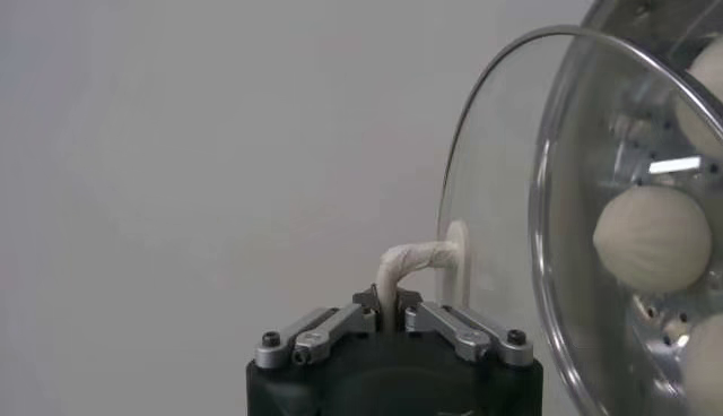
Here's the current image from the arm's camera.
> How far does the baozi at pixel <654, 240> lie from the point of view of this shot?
250 mm.
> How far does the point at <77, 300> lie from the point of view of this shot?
504 mm.
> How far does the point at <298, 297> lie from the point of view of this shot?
514 mm.
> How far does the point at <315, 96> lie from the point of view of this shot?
526 mm.
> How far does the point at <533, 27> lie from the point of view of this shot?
526 mm.
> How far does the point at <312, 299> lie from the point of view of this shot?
514 mm.
